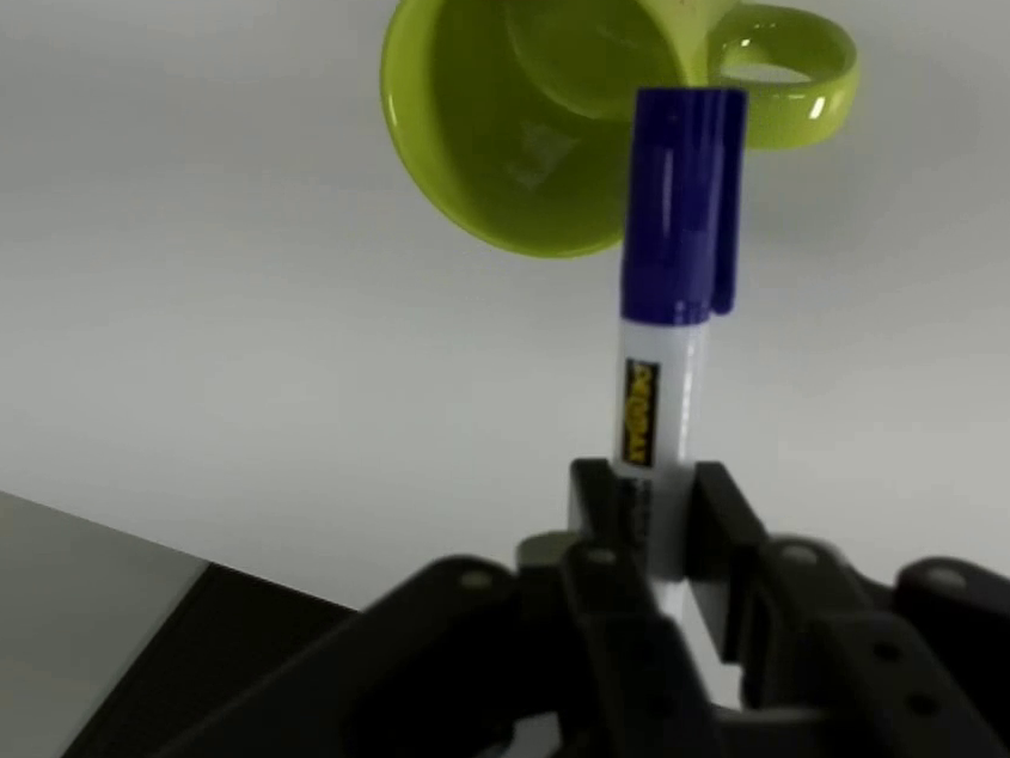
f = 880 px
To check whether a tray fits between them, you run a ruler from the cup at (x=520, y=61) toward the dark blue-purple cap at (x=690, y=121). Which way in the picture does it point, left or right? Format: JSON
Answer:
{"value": "right"}
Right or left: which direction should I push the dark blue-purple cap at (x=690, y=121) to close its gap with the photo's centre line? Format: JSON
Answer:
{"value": "left"}
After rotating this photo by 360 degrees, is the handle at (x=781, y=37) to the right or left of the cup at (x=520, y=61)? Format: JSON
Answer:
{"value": "right"}
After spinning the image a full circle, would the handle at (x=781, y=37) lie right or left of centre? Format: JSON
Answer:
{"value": "right"}
